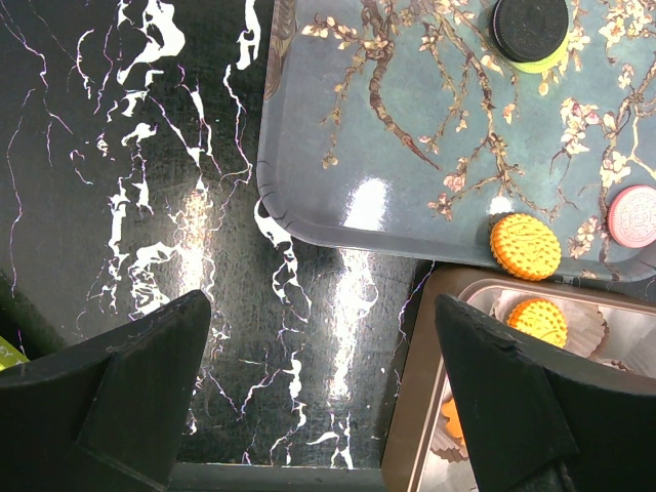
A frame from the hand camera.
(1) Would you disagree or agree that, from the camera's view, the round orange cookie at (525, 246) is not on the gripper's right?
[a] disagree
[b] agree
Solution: a
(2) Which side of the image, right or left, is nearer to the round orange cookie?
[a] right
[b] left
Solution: a
